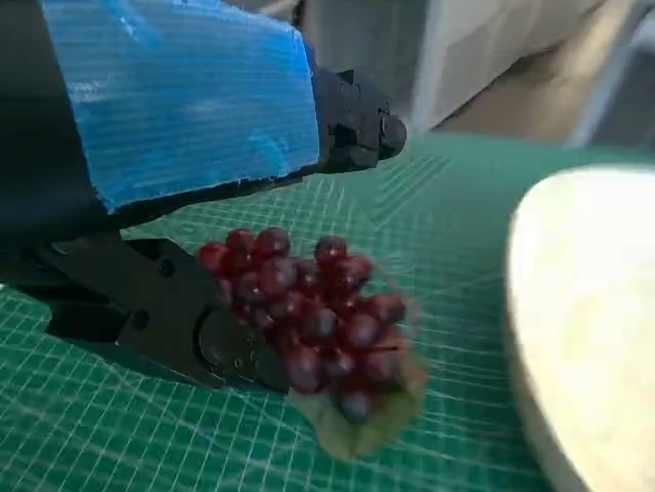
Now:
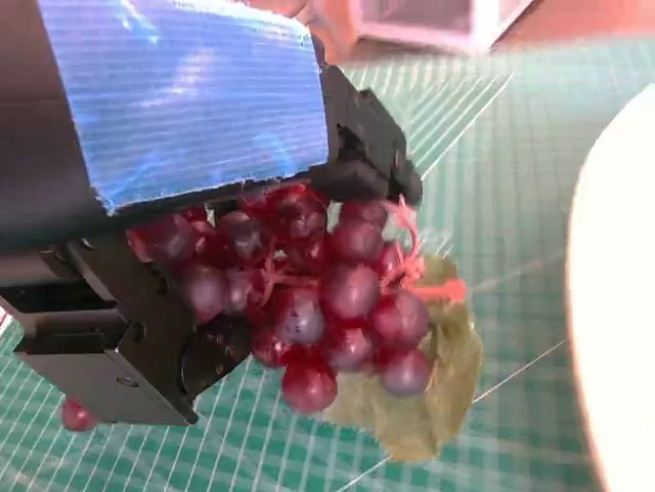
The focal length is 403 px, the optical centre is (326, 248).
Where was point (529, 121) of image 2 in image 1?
[463, 194]
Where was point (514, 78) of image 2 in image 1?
[453, 162]
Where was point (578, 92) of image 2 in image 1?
[496, 181]
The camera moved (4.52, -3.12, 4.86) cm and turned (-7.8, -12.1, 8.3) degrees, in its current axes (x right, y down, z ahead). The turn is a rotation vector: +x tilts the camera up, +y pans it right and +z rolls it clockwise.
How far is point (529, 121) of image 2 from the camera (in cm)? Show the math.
Same point in image 1: (463, 194)
Lens distortion: small
With the camera's turn undone = (463, 194) rotated by (7.8, 12.1, -8.3) degrees = (558, 99)
Shift in x = 558 - 529 = 29 px
Pixels from centre = 558 - 326 = 232 px
Depth = (focal length · move right - pixels from centre · move ahead) / shift = (403 · 4.52 - 232 · 4.86) / 29 = (1821.56 - 1127.52) / 29 = 694.04 / 29 = 23.9 cm
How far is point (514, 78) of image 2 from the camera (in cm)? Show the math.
Same point in image 1: (453, 162)
Lens distortion: small
With the camera's turn undone = (453, 162) rotated by (7.8, 12.1, -8.3) degrees = (542, 64)
Shift in x = 542 - 514 = 28 px
Pixels from centre = 542 - 326 = 216 px
Depth = (focal length · move right - pixels from centre · move ahead) / shift = (403 · 4.52 - 216 · 4.86) / 28 = (1821.56 - 1049.76) / 28 = 771.8 / 28 = 27.6 cm
